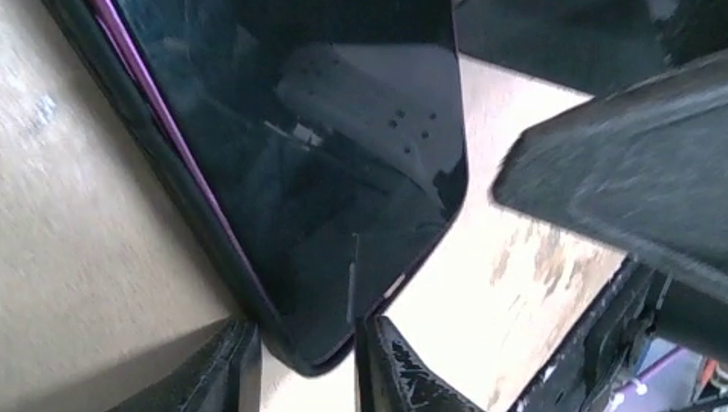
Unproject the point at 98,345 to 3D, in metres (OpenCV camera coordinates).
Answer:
(-0.050, 0.026, 0.120)

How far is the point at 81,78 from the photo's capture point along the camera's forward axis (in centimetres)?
10.1

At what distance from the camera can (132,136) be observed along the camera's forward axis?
110 millimetres

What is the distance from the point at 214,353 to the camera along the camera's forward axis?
11.6cm

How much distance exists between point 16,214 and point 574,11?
12.7cm

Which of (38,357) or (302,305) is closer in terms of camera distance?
(38,357)

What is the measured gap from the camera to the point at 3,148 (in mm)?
95

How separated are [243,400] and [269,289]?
2.3 cm

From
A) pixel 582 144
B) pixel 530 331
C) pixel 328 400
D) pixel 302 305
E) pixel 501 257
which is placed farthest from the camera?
pixel 530 331

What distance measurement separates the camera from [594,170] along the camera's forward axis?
96 mm

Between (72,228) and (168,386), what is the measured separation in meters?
0.032

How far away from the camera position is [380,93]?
0.146 meters

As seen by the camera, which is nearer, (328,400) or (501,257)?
(328,400)

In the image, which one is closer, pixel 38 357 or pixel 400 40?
pixel 38 357

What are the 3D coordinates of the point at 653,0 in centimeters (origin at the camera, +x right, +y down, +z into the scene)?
(6.7, -4.8, 15.5)

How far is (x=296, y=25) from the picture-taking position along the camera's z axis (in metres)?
0.121

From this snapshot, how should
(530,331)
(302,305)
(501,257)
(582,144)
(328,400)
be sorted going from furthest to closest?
(530,331)
(501,257)
(328,400)
(302,305)
(582,144)

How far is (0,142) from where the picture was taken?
0.095m

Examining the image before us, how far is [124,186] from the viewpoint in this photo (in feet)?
0.373

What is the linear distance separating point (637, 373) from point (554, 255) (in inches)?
10.12

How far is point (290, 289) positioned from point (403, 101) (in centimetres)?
5.1

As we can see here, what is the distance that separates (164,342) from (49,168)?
46mm

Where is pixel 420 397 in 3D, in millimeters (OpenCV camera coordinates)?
(8, 28, 96)
